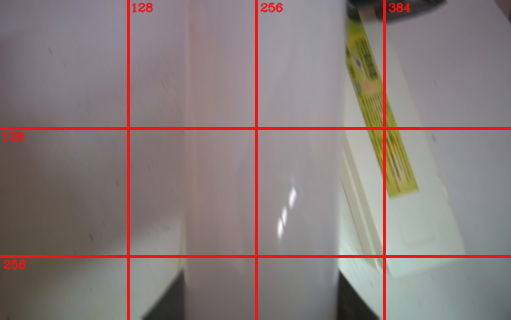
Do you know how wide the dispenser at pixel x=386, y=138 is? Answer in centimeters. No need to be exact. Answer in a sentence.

To grasp the dispenser at pixel x=386, y=138, the gripper must open about 8 cm.

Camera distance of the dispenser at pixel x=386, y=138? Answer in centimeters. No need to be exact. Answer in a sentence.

From the look of it, the dispenser at pixel x=386, y=138 is 17 cm from the camera.

